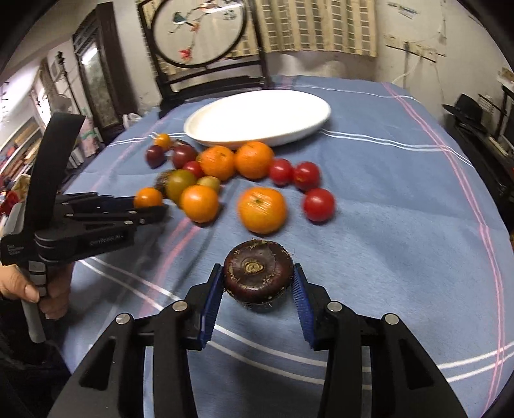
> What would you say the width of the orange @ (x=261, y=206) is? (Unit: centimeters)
4.3
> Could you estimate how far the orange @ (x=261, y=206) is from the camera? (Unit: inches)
6.5
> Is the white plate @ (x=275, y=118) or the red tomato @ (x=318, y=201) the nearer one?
red tomato
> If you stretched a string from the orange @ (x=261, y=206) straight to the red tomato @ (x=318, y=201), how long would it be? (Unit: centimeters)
4.9
